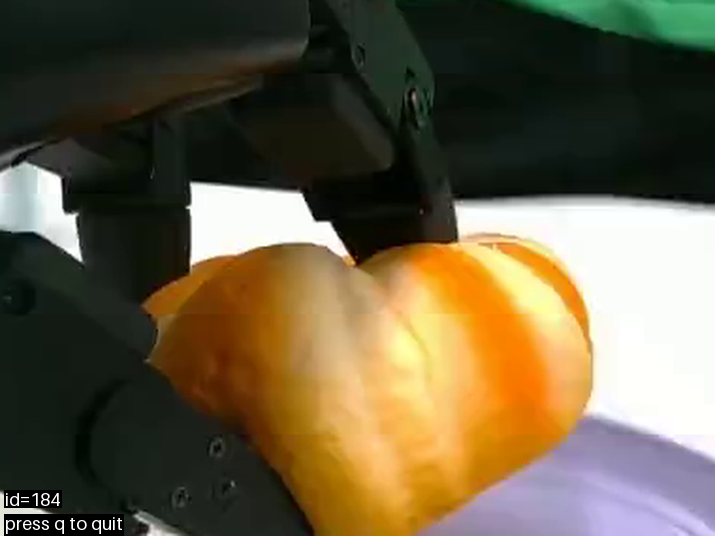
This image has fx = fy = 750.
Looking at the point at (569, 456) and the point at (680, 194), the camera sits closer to the point at (569, 456).
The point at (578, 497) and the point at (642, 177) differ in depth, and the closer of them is the point at (578, 497).
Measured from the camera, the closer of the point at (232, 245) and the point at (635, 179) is the point at (232, 245).
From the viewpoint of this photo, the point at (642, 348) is 34 cm away.
